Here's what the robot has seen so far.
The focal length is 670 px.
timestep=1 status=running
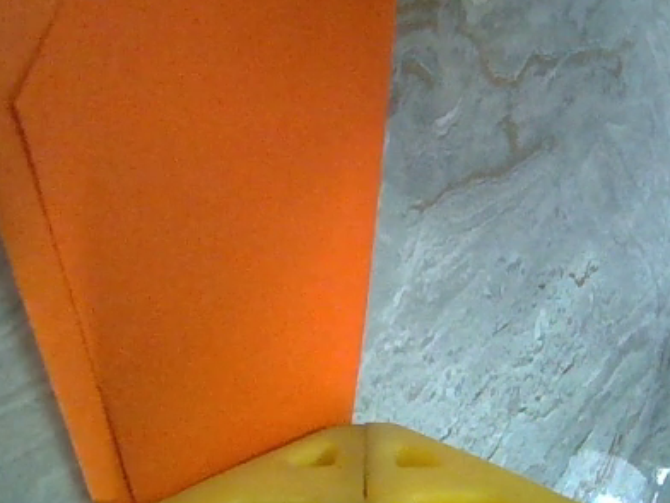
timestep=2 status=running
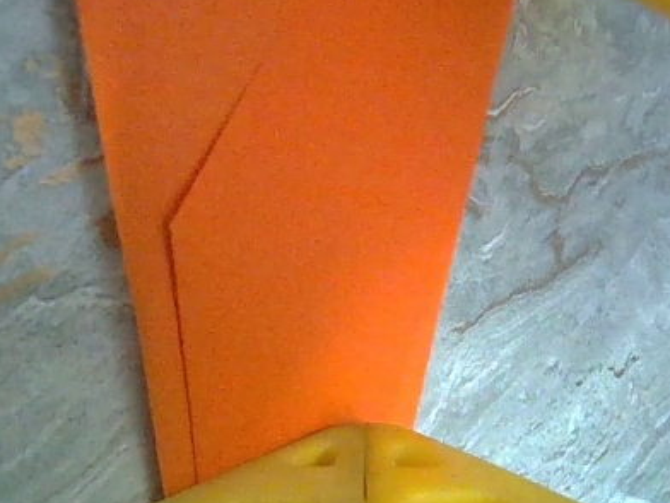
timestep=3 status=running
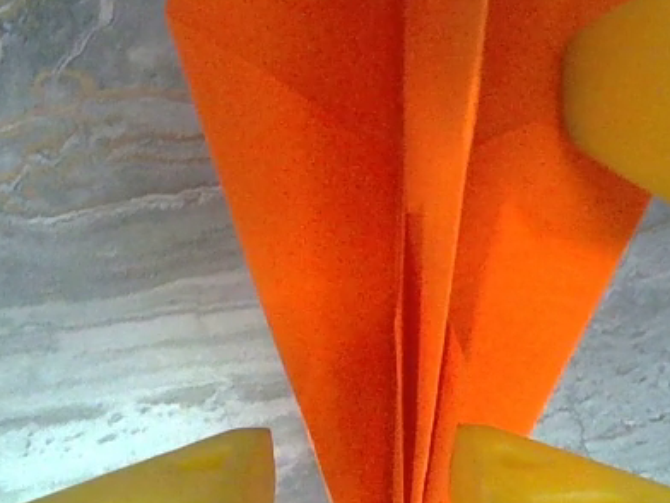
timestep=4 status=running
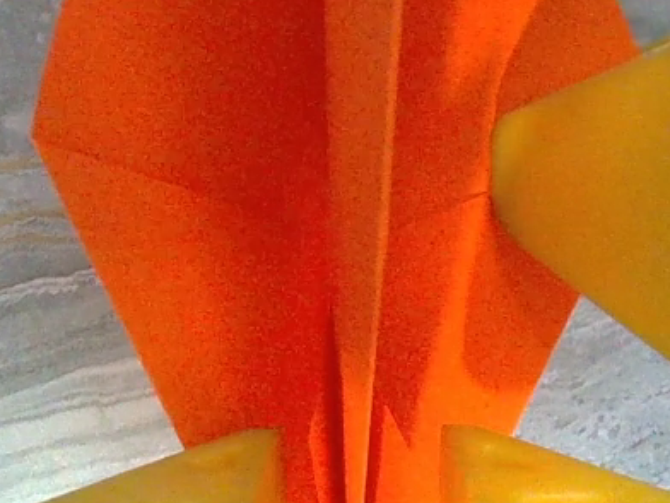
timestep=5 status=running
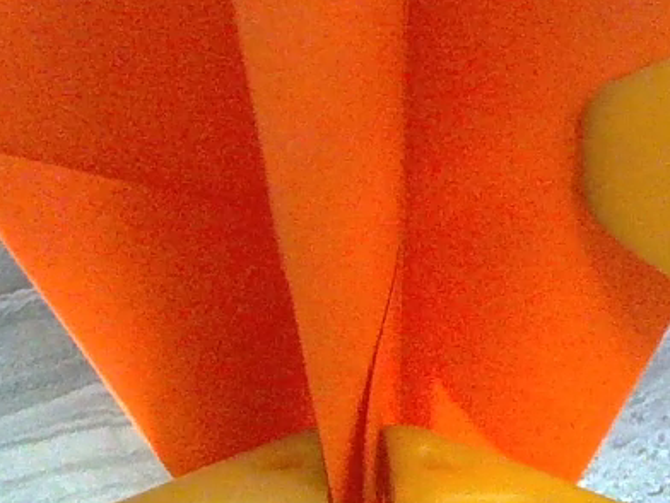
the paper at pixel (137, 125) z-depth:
8.2cm
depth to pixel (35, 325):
9.3cm
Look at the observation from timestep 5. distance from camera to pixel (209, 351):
8.7cm
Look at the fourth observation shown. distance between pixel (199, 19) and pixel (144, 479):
6.5cm
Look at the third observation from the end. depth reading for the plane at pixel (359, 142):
10.5cm
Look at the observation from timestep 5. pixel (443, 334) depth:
8.5cm
